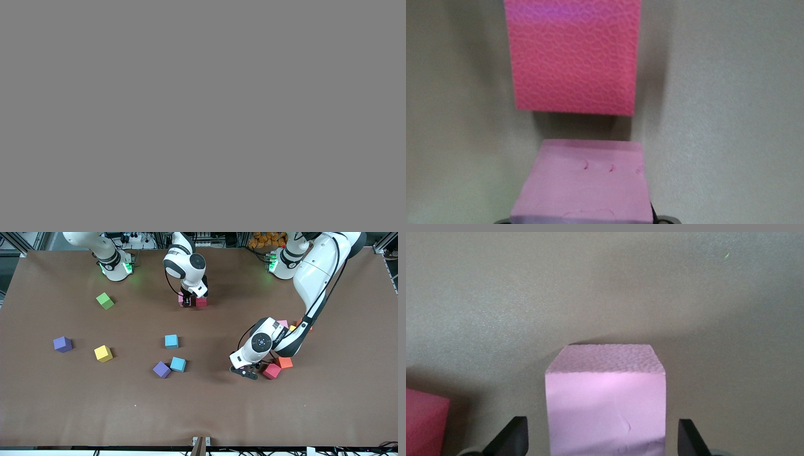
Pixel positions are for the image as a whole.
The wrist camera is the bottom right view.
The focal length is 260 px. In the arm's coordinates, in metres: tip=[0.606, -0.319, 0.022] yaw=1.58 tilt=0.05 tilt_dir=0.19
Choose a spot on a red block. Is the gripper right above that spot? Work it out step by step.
Red block: pixel (422, 428)
Where the gripper would land: (603, 432)
Gap right in the picture ≈ -0.116 m
Gap up in the picture ≈ 0.005 m
Picture right, in the arm's axes = (cos(yaw), sin(yaw)) = (cos(1.58), sin(1.58)) = (-0.009, 1.000)
Picture up, in the arm's axes = (-sin(yaw), cos(yaw)) = (-1.000, -0.009)
Move = gap right × picture right + gap up × picture up = -0.116 × (-0.009, 1.000) + 0.005 × (-1.000, -0.009) = (-0.004, -0.116) m
Goal = tip + move = (0.606, -0.319) + (-0.004, -0.116) = (0.602, -0.435) m
Length of the move = √((-0.004)² + (-0.116)²) = 0.116 m
Lined up (within 0.02 m)? 0.116 ≥ 0.02, so no
